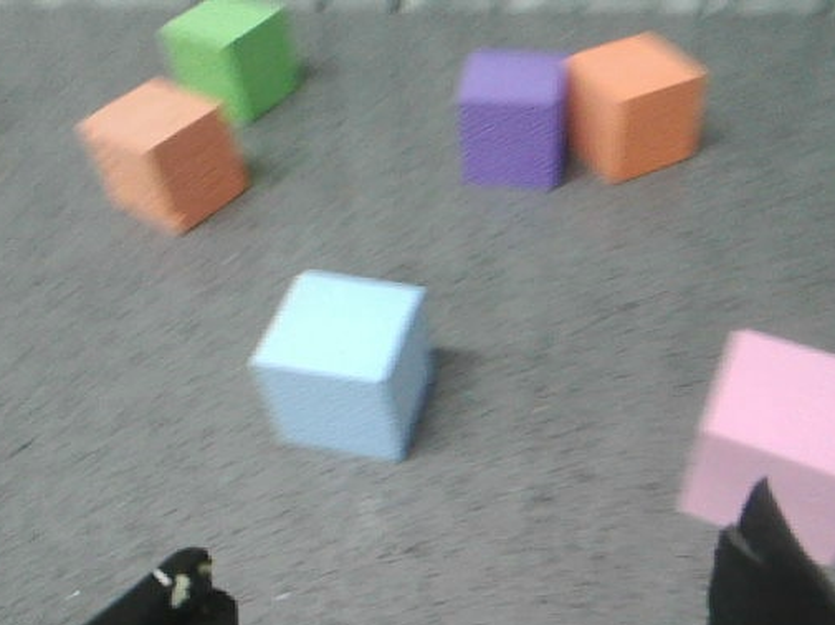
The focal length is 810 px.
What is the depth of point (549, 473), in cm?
37.3
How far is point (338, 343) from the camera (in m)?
0.35
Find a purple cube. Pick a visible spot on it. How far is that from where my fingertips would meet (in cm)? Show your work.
Where the fingertips would meet: at (470, 601), depth ≈ 11.7 cm
Purple cube: at (511, 90), depth ≈ 48.3 cm
Ahead = object depth − fingertip depth = 48.3 − 11.7 = 36.6 cm
Right of the fingertips ≈ 3.4 cm
Down from the fingertips ≈ -20.2 cm
Total distance = √(ahead² + right² + down²) = √(36.6² + 3.4² + (-20.2)²) = 41.9 cm
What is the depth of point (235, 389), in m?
0.42
